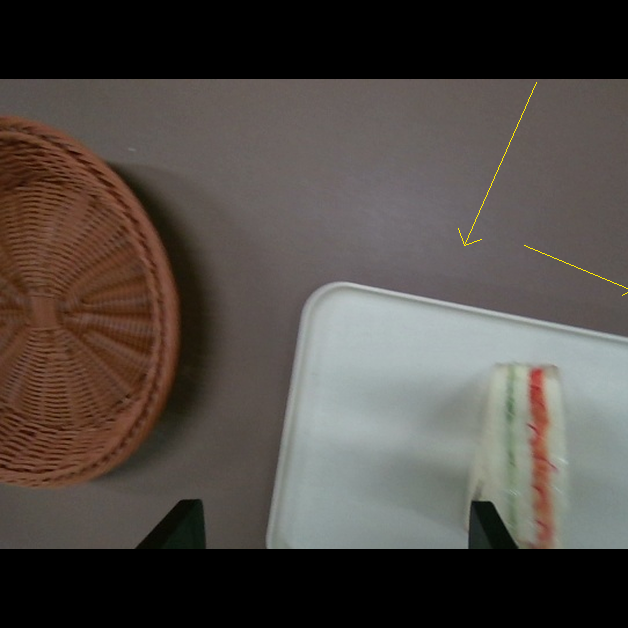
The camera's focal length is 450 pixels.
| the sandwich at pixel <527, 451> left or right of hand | right |
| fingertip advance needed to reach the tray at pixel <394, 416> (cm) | 20.9 |
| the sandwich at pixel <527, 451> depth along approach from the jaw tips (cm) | 13.3 |
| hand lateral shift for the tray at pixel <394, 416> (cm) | 3.0 to the right |
